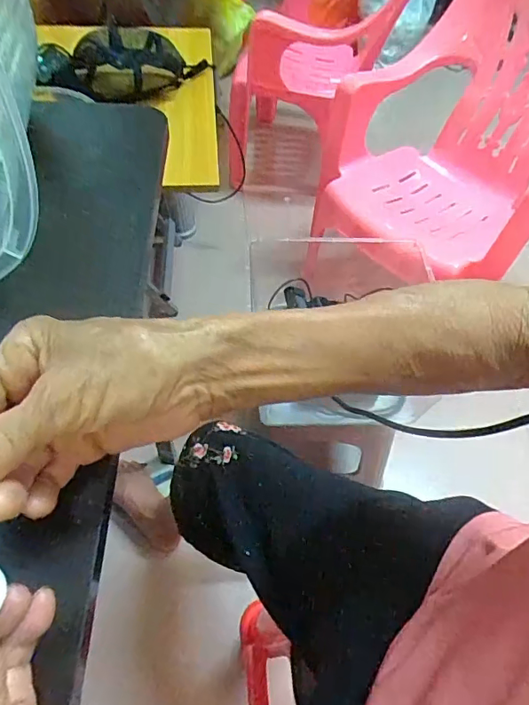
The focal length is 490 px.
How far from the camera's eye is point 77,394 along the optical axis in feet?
0.638

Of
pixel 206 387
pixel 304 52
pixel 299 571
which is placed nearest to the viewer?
pixel 206 387

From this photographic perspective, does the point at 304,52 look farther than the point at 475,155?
Yes

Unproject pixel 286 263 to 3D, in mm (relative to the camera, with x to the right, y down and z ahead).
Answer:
(62, -253, 1398)

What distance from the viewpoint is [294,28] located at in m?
1.360

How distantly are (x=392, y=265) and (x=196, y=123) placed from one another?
0.554 metres

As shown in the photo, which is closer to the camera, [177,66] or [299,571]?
[299,571]

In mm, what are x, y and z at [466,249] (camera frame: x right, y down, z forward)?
(442, -225, 1080)

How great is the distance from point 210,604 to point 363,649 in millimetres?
569

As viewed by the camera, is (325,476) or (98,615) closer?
(325,476)

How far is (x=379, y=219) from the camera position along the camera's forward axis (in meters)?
1.121

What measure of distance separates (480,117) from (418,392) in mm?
1117

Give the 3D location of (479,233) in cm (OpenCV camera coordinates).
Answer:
(48.3, -26.8, 110.7)

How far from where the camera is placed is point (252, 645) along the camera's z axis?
2.502 ft

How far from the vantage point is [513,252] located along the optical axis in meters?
0.981

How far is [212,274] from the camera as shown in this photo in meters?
1.557

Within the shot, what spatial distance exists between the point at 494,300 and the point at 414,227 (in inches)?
34.99

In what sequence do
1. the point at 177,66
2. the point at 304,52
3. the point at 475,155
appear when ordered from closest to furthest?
the point at 177,66 → the point at 475,155 → the point at 304,52

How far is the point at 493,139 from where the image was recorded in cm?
114.4

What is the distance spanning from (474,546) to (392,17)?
1.348 meters

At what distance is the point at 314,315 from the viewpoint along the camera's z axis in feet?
0.860

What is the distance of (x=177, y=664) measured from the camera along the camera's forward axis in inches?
34.15

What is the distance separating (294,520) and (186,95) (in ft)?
3.078
